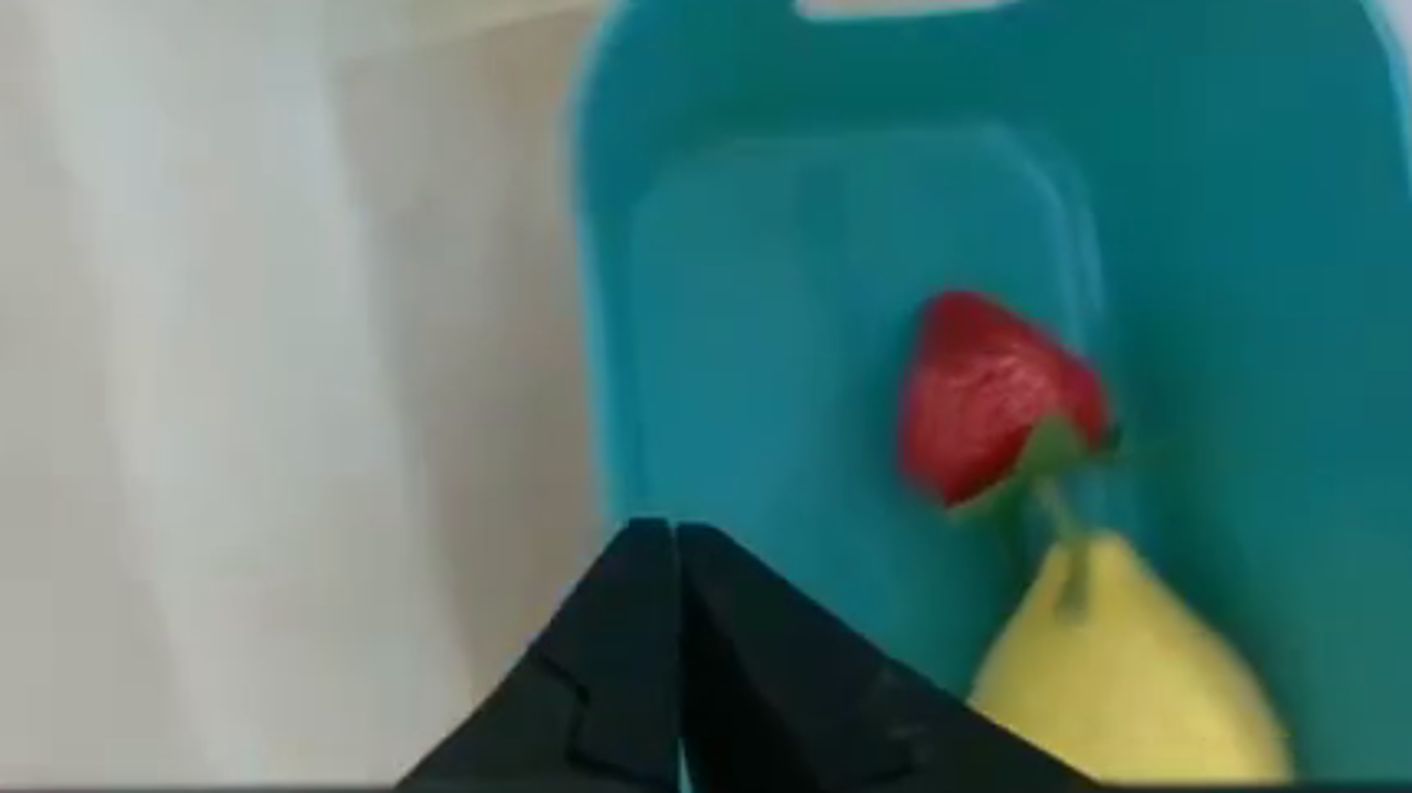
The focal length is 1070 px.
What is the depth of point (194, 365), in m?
0.168
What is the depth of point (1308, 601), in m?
0.149
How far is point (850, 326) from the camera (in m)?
0.173
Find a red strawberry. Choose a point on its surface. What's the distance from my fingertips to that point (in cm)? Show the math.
Where the fingertips would meet: at (683, 578), depth: about 11.0 cm
Red strawberry: at (1004, 398), depth: about 15.5 cm
Forward = object depth - fingertip depth = 15.5 - 11.0 = 4.5 cm
Right of the fingertips: about 5.1 cm
Down from the fingertips: about -1.8 cm
Distance = sqrt(forward^2 + right^2 + down^2) = sqrt(4.5^2 + 5.1^2 + (-1.8)^2) = 7.0 cm
